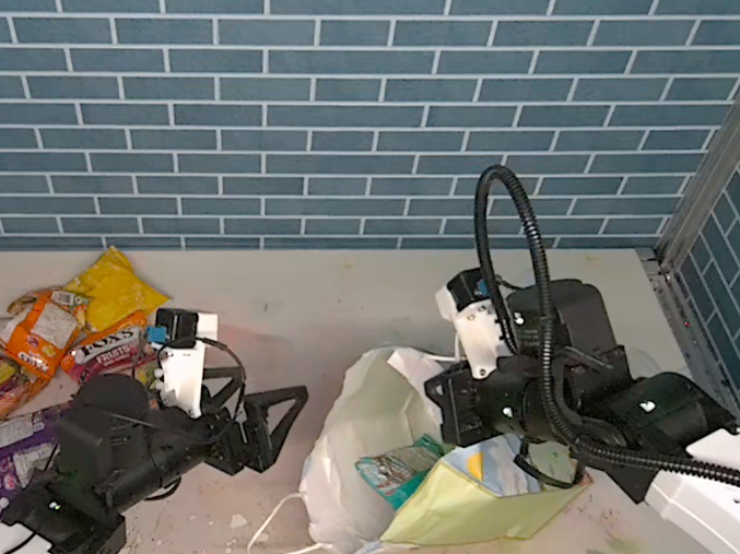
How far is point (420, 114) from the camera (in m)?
1.097
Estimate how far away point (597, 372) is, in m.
0.584
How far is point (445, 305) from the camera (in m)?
0.723
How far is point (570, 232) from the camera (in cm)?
125.8
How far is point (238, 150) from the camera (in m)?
1.140
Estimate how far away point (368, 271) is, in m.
1.246
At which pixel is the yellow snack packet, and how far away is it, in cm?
(116, 292), 115.7 cm
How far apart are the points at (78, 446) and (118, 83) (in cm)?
62.2
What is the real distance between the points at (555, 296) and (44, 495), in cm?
41.9
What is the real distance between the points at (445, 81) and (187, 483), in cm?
61.8
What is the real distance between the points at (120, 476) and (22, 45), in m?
0.628
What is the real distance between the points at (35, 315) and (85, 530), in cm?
53.0
